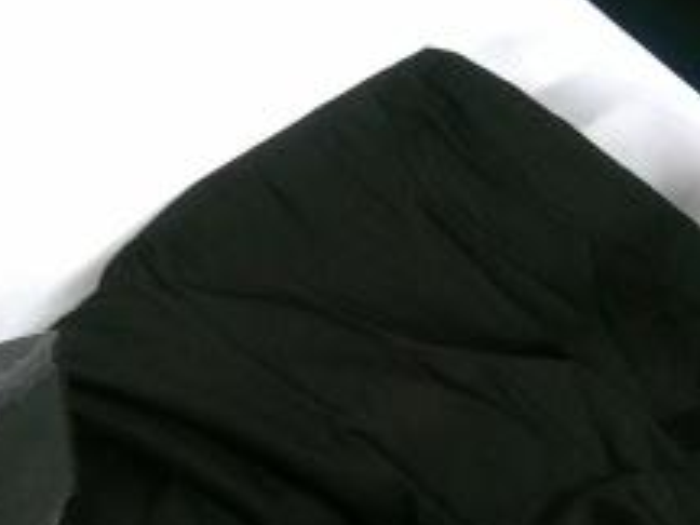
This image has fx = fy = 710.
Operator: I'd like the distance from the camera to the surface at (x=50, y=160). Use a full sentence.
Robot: The range from the camera to the surface at (x=50, y=160) is 6 inches.
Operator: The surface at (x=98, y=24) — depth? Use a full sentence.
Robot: The z-distance from the camera to the surface at (x=98, y=24) is 8 inches.
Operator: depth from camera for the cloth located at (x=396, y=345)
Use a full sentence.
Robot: The cloth located at (x=396, y=345) has a depth from the camera of 7 inches.
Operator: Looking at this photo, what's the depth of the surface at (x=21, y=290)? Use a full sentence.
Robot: The distance between the camera and the surface at (x=21, y=290) comes out to 5 inches.
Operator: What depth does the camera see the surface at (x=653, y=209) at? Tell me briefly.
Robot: The surface at (x=653, y=209) is at a depth of 10 inches.
